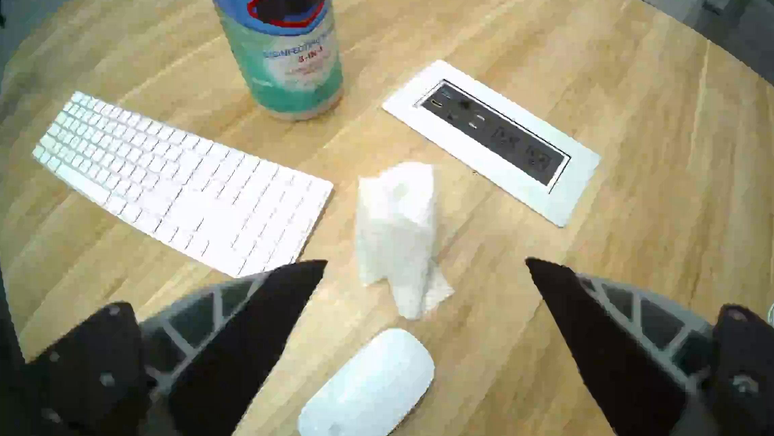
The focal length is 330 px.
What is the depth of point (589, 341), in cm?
8.0
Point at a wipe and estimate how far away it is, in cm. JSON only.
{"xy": [396, 219], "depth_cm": 24.9}
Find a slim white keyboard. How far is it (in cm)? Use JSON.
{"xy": [233, 210], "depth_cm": 29.8}
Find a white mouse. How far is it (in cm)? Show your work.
Location: (366, 399)
Edge pixels: (339, 369), (395, 427)
Size in pixels = sqrt((395 - 339)^2 + (427 - 369)^2) = 81 px
True size: about 5.8 cm
Distance = focal length * true size / size in pixels = 330 * 5.8 / 81 = 23.6 cm
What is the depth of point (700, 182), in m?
0.38
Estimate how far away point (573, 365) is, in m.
0.26
